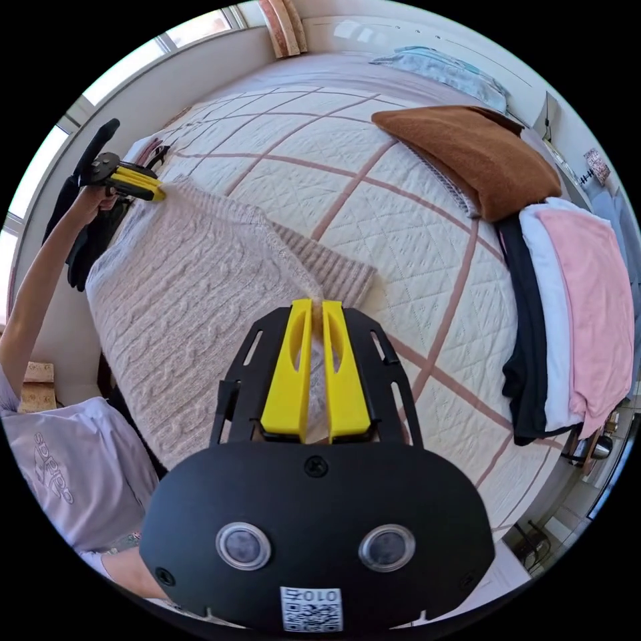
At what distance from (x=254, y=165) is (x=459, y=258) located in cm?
38.7

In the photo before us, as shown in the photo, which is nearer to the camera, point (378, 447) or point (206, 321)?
point (378, 447)

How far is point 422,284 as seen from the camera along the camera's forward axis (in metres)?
0.206

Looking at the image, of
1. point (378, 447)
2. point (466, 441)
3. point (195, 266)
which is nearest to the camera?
point (378, 447)

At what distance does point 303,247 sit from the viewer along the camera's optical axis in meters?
0.223

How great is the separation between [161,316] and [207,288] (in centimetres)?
9.4

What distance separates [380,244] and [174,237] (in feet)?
1.086

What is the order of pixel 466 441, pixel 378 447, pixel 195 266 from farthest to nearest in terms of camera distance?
pixel 195 266 > pixel 466 441 > pixel 378 447

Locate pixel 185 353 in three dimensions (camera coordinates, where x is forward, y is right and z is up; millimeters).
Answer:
(208, -178, -36)

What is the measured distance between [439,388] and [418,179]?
317 mm

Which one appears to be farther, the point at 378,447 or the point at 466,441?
the point at 466,441

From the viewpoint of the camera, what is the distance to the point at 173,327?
0.705 ft

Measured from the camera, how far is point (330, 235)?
22.7 cm

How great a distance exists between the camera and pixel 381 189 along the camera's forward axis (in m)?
0.229

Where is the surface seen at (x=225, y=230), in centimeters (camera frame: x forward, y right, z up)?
(23.0, -13.9, 13.9)

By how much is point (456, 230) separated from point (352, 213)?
15.6 centimetres

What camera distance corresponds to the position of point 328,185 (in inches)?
9.41

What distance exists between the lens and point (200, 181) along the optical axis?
27.8cm

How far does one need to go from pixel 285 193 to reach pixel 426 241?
22.1 centimetres

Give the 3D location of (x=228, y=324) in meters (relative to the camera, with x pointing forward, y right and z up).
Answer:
(0.211, -0.112, 0.003)

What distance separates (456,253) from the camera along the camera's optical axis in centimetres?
20.5

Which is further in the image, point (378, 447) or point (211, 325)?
point (211, 325)

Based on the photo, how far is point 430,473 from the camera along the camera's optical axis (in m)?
0.040
